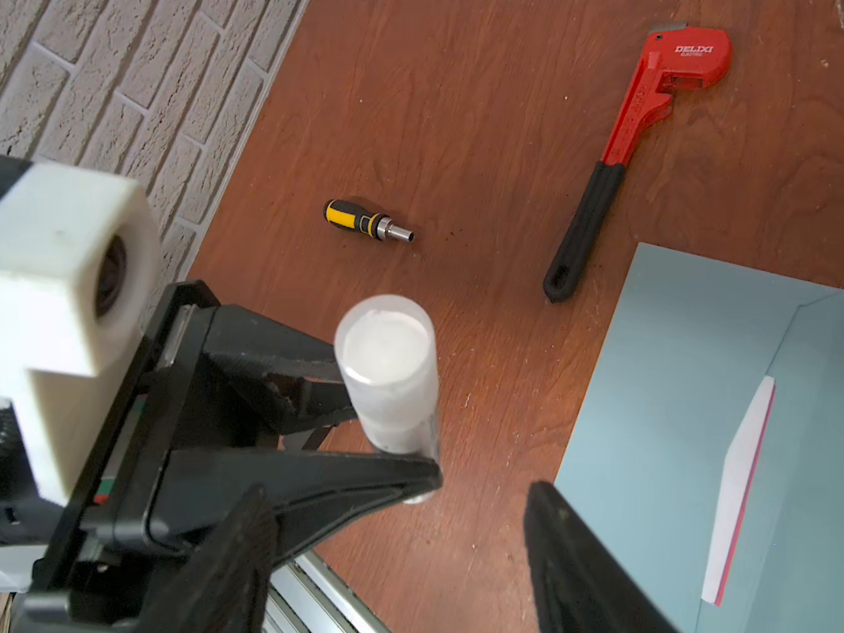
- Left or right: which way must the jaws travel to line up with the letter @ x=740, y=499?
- right
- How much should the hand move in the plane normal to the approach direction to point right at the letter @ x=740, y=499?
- right 20 centimetres; down 14 centimetres
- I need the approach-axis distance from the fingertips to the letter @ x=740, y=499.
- approximately 10 centimetres
